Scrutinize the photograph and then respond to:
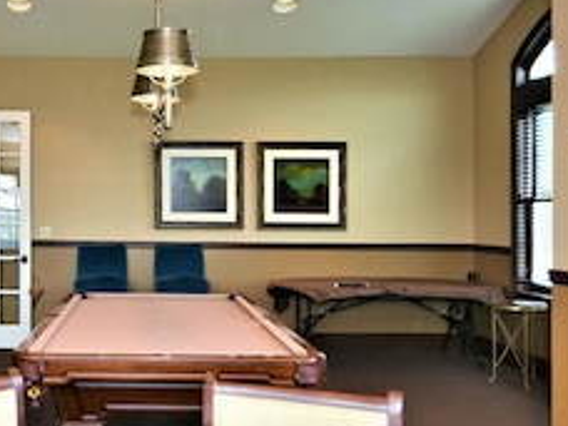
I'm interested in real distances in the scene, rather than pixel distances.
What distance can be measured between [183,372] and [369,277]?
180 inches

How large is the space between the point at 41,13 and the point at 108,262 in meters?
2.36

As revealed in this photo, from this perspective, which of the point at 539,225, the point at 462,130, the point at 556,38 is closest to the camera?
the point at 556,38

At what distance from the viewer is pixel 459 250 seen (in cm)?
727

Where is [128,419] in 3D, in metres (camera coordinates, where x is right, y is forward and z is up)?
(-0.99, 4.16, -1.29)

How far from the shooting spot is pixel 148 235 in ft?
21.7

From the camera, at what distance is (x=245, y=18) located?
622cm

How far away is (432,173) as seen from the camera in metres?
7.25

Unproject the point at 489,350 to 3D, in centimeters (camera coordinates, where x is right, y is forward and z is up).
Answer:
(173, 673, -122)

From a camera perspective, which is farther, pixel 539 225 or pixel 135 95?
pixel 539 225

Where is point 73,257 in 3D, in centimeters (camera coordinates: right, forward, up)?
(-209, 641, -44)

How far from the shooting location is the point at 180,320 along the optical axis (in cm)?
366

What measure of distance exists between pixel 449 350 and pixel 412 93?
2.49m

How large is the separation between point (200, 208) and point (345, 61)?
6.72 feet

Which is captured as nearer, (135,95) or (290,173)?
(135,95)

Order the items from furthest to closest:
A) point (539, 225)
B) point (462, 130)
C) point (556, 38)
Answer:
1. point (462, 130)
2. point (539, 225)
3. point (556, 38)

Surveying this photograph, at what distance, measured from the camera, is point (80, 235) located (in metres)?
6.46

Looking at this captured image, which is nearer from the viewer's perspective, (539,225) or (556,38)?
(556,38)

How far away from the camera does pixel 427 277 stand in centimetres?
721

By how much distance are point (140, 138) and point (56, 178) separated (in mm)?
929

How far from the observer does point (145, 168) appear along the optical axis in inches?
259

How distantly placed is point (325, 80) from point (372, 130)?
68cm

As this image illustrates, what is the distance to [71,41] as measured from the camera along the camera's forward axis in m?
6.16
